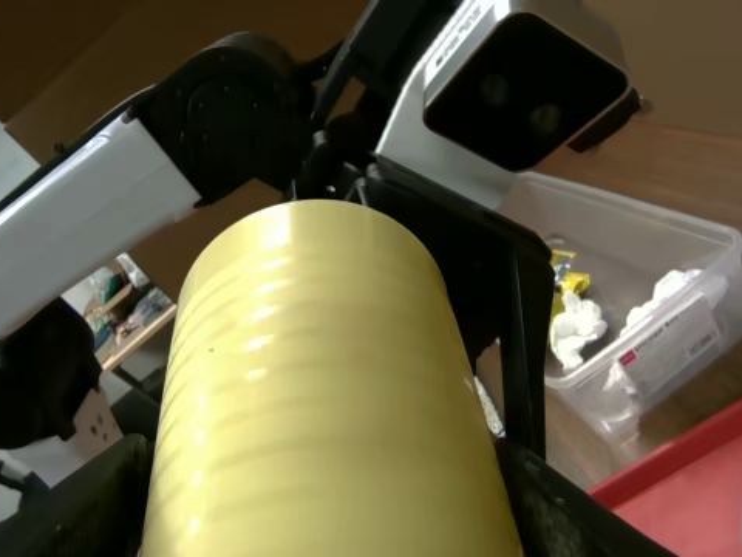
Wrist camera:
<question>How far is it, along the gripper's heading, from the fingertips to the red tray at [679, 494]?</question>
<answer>19.5 cm from the fingertips.</answer>
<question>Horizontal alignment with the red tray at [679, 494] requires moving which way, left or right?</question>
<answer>Should be right.</answer>
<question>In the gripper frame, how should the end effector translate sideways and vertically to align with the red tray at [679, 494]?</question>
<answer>Go 26.3 cm to the right and 22.5 cm down.</answer>
